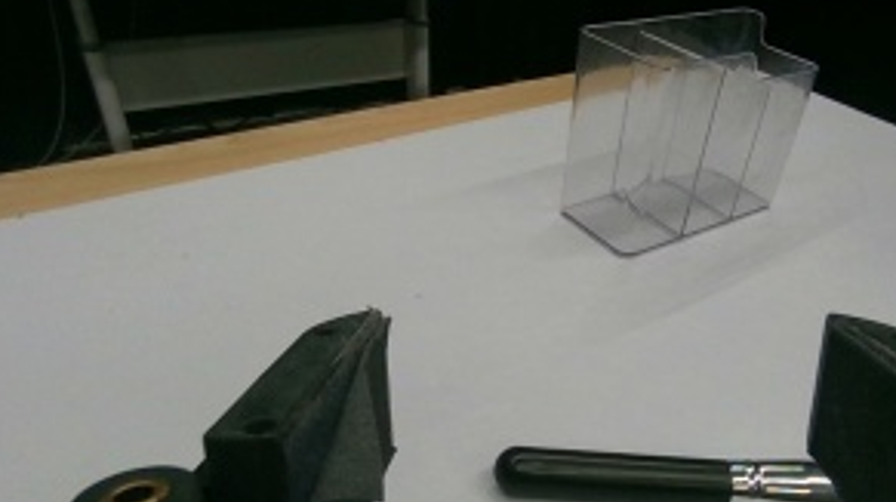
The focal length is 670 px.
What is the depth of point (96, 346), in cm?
26.7
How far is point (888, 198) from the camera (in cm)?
44.3
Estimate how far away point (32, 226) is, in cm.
32.8
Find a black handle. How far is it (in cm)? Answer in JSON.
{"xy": [537, 472], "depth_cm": 22.4}
